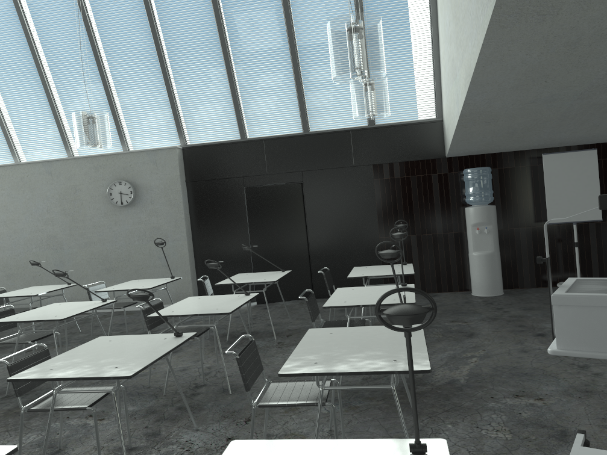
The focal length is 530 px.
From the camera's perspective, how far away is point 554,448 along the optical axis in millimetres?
2922

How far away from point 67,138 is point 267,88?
3.46 m

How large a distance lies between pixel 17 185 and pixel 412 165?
251 inches

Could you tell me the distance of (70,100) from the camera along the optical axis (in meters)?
8.44

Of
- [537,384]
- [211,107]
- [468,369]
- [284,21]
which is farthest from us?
[211,107]

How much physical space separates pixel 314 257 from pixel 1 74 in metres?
5.72

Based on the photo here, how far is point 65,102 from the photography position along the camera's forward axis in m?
8.49

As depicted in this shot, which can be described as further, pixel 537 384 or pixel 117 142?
pixel 117 142

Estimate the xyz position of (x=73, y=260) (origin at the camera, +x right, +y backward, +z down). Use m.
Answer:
(-3.73, -8.69, 0.53)

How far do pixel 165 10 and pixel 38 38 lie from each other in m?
2.09

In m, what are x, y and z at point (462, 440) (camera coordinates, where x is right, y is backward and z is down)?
(0.92, -3.12, 1.24)

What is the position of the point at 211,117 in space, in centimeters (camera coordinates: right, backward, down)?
(-141, -824, -170)

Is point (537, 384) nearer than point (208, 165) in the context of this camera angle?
Yes

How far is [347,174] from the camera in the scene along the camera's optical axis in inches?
317

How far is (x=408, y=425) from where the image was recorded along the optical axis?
337 cm

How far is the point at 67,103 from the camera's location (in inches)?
335

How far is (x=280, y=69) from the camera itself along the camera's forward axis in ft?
25.8

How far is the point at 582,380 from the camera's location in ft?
12.8

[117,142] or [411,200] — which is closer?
[411,200]

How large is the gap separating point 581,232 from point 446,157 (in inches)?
84.4

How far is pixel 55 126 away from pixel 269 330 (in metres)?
5.16

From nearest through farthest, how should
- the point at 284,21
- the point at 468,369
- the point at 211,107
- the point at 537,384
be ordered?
the point at 537,384 < the point at 468,369 < the point at 284,21 < the point at 211,107

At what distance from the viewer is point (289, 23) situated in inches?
298
